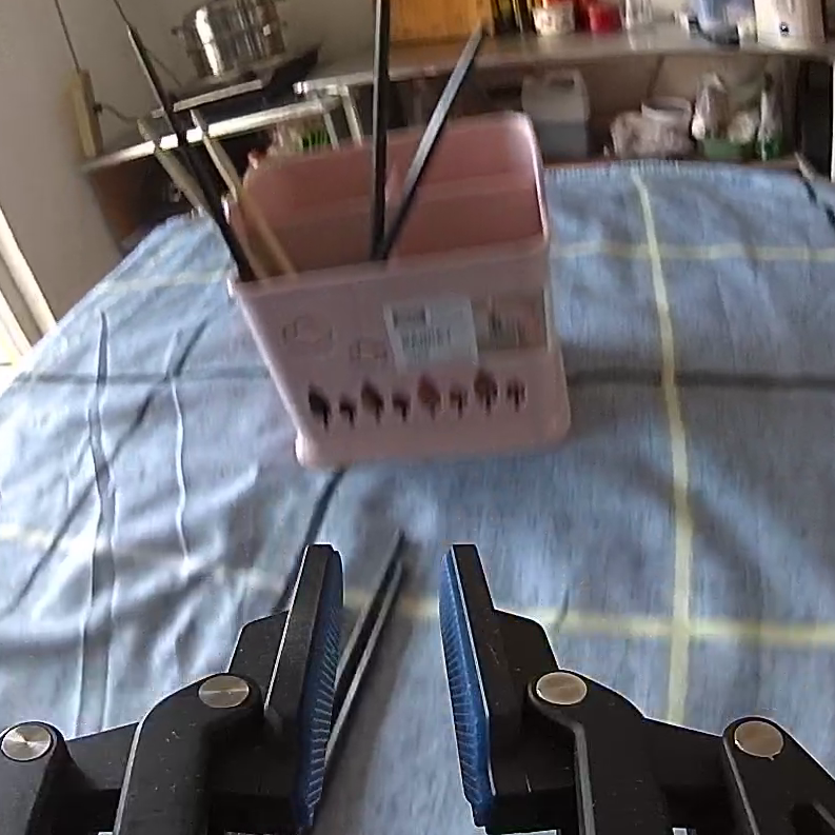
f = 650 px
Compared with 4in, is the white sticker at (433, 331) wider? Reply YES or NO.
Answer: NO.
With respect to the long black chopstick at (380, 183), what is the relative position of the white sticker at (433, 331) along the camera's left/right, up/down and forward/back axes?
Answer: 0.9in to the right, 2.1in down and 1.7in forward.
